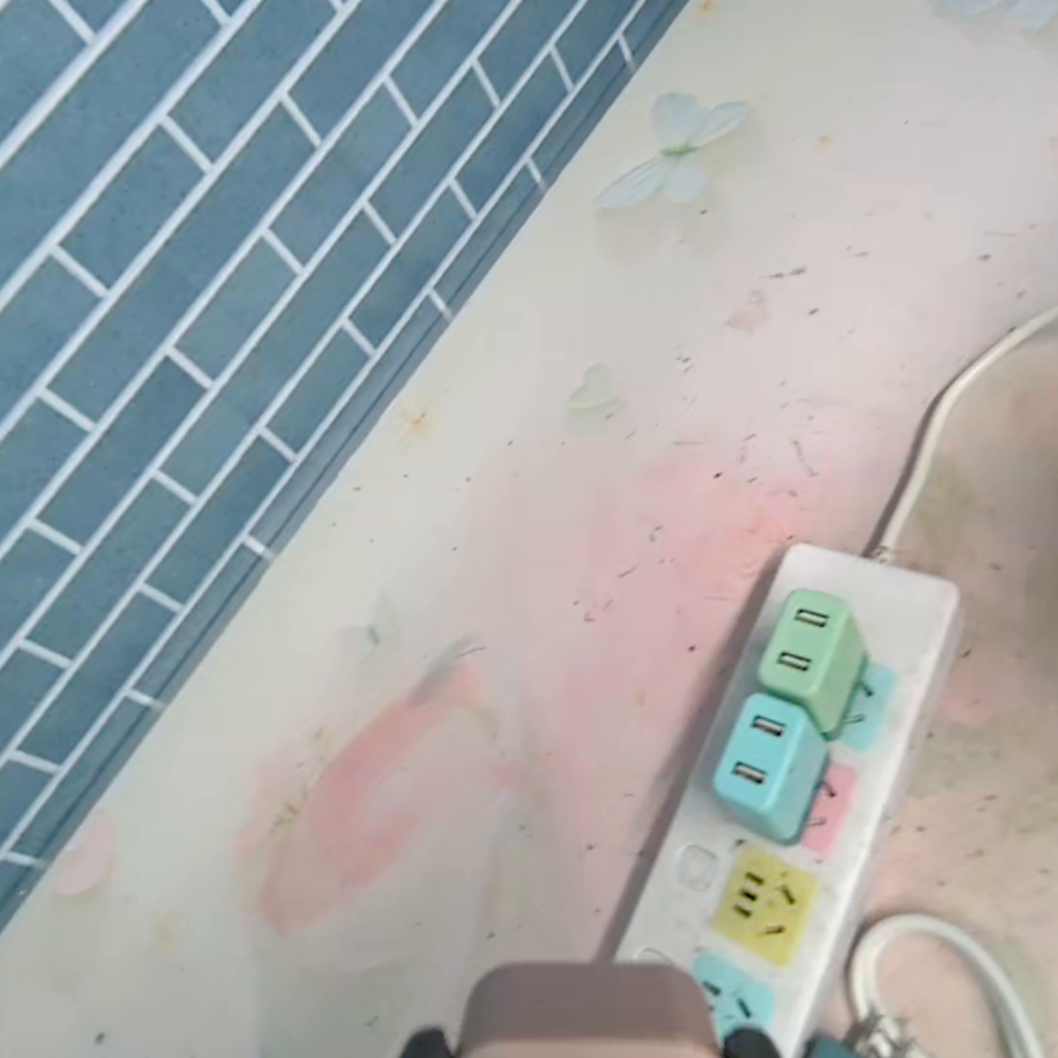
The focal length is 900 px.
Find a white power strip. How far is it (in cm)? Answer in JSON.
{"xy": [900, 601], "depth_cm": 38.7}
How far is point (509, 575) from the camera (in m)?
0.535
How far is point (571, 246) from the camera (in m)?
0.645
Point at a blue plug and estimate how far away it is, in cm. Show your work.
Pixel: (773, 759)
Opposite edges: (724, 749), (818, 784)
Size in pixels = √((818 - 724)² + (784 - 749)²) = 100 px
True size ≈ 3.9 cm
Depth = focal length · true size / size in pixels = 900 · 3.9 / 100 = 35.1 cm
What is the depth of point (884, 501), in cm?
44.8
